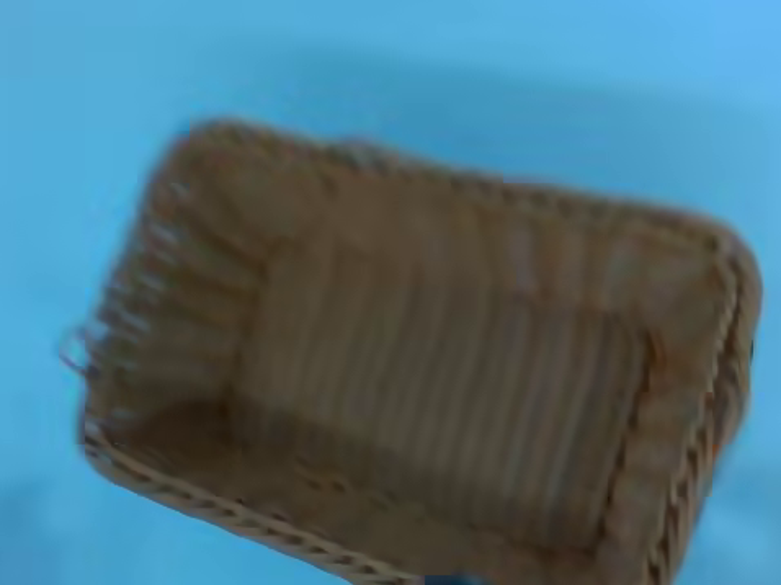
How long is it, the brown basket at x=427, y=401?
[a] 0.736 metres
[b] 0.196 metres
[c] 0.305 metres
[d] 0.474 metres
c
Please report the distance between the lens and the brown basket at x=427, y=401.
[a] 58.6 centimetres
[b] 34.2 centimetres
a
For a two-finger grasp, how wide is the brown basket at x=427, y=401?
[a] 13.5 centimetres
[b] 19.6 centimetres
b
